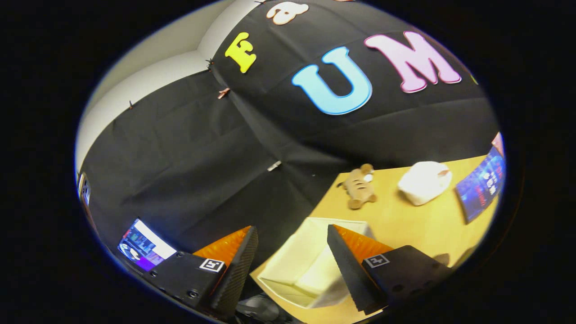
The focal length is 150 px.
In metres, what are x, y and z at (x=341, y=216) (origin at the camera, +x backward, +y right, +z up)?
(-0.557, 0.202, -0.231)

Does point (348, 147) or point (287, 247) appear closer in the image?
point (287, 247)

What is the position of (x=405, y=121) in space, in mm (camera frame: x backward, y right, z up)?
(-458, 478, 226)

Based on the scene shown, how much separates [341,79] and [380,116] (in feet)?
0.816

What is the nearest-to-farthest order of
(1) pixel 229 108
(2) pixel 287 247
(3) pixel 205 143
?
(2) pixel 287 247 → (3) pixel 205 143 → (1) pixel 229 108

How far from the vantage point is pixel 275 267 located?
0.324 meters

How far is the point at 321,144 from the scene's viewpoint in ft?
2.858

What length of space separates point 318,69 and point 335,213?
75.1cm

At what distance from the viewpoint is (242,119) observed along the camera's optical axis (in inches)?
42.19

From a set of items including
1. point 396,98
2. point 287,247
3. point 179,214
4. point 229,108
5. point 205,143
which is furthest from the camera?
point 229,108

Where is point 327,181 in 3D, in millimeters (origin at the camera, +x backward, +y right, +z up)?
(-1056, 255, -111)

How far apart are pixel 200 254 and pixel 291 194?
3.401ft

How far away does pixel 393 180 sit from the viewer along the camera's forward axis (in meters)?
0.537

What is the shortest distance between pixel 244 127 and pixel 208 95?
19.30 inches

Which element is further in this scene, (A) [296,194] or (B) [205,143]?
(A) [296,194]

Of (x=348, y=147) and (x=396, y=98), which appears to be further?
(x=348, y=147)

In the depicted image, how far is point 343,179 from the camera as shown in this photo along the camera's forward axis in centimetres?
79.0

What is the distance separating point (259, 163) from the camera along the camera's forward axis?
105.8 cm

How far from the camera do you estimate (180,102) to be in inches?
31.95

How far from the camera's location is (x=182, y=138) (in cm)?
80.3

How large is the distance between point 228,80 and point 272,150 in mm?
783

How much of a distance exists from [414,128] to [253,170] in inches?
39.70

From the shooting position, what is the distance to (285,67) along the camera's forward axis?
0.605 meters
